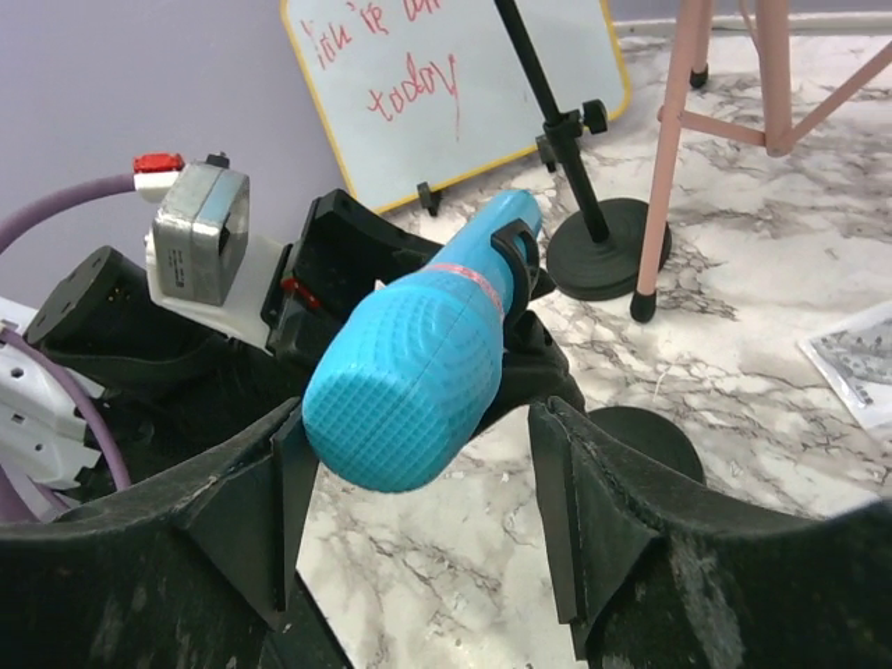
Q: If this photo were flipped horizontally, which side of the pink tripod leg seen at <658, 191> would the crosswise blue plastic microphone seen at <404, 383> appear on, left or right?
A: right
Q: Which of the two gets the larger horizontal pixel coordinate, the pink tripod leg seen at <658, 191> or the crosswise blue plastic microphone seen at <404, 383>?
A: the pink tripod leg
